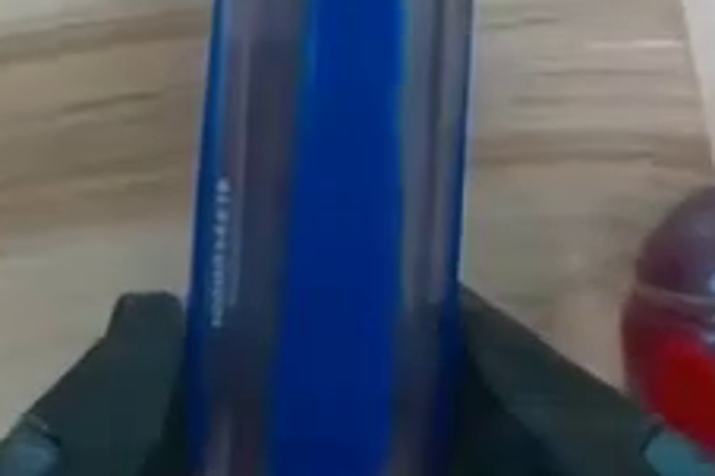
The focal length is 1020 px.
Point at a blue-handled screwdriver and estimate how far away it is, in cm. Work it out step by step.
Pixel: (341, 23)
Endpoints: (194, 268), (455, 283)
Span in pixels = sqrt((455 - 194)^2 + (283 - 268)^2) = 261 px
Physical span ≈ 2.0 cm
Depth = focal length * physical span / span in pixels = 1020 * 2.0 / 261 = 7.8 cm
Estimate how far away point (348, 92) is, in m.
0.072
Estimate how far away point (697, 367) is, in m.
0.074
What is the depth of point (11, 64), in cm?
8.2
